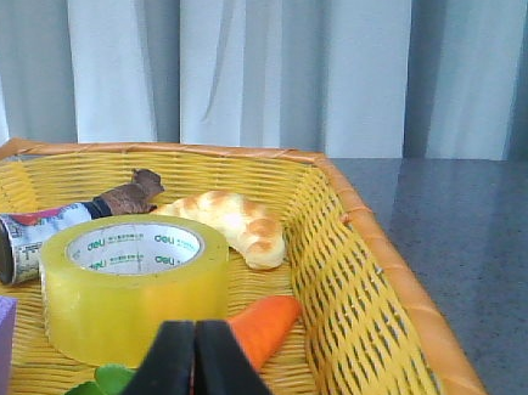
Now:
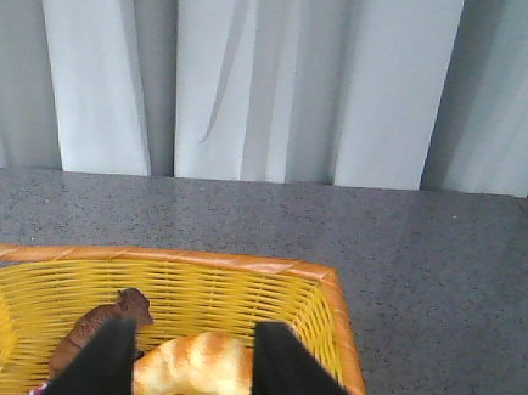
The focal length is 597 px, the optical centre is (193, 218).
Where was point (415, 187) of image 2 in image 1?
[399, 156]
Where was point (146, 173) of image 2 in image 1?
hidden
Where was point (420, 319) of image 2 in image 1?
[409, 216]
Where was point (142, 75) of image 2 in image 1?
[150, 59]
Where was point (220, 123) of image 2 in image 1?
[219, 98]
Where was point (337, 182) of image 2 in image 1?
[327, 157]
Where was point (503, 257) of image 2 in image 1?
[482, 188]
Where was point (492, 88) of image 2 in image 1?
[450, 54]
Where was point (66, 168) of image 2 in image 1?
hidden
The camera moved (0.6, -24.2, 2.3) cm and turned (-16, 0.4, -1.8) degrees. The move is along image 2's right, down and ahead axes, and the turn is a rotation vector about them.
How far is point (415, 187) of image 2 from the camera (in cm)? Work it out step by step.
Match in image 1: (399, 156)
Lens distortion: small
Corrected for the turn = (399, 156) rotated by (16, -0.4, 1.8) degrees = (413, -15)
Parallax in y = -15 − 187 = -202 px
Pixels from centre = -15 − 218 = -233 px
Depth = (focal length × move down − pixels from centre × move ahead) ÷ parallax = (597 × (-24.2) − (-233) × 2.3) ÷ (-202) = (-14447.4 − (-535.9)) ÷ (-202) = -13911.5 ÷ (-202) = 68.9 cm
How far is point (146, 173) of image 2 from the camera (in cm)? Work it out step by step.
Match in image 1: hidden, so can't triangulate
Depth ≈ 69.3 cm
